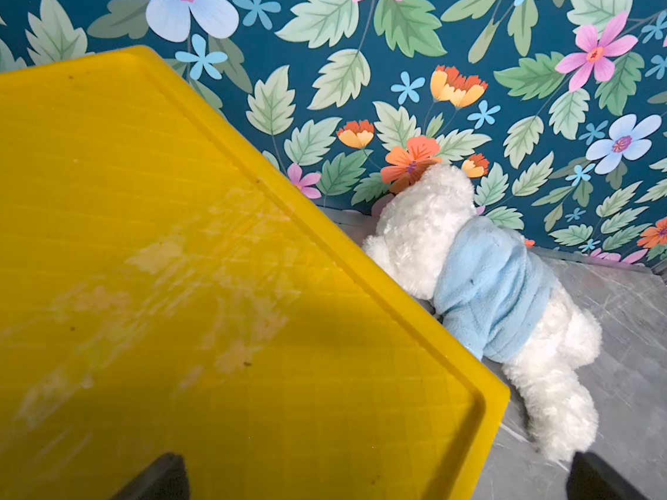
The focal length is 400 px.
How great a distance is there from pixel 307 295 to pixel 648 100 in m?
0.49

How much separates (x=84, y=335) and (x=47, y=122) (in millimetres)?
66

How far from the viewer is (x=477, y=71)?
1.212 feet

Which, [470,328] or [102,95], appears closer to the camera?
[102,95]

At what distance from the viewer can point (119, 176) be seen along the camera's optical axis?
5.10 inches

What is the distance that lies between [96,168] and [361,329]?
9.2 cm

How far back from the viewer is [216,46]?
13.56 inches

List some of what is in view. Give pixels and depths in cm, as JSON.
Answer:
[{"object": "teddy", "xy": [493, 292], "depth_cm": 35.9}, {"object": "yellow cabinet", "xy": [143, 292], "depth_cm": 11.4}]

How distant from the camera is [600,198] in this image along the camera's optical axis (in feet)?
1.72

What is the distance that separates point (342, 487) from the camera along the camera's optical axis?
0.10 meters

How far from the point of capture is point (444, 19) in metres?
0.33

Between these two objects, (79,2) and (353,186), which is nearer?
(79,2)

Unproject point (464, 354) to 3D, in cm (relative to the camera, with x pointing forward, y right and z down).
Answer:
(13.2, 4.6, 3.4)

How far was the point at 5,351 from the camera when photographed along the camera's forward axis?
0.10m

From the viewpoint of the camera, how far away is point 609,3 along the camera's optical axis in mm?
322

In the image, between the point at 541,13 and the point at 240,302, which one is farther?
the point at 541,13

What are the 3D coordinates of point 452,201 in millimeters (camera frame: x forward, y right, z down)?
(368, 116, -44)

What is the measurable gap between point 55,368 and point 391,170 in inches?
15.77
